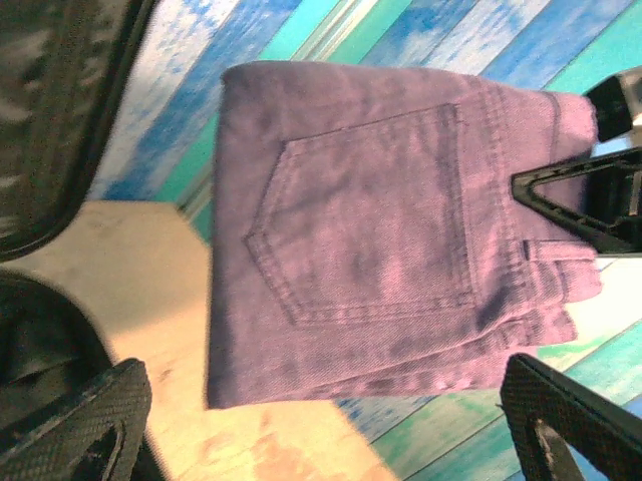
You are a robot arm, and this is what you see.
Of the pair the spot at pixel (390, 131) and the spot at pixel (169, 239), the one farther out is the spot at pixel (169, 239).
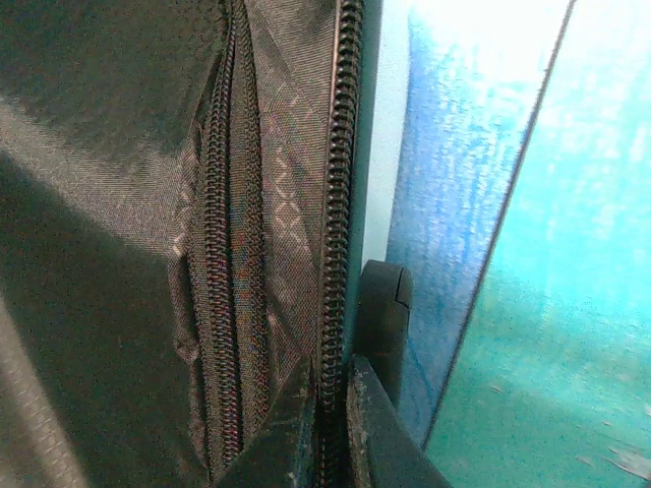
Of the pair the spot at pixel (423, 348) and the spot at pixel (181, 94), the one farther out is the spot at pixel (423, 348).
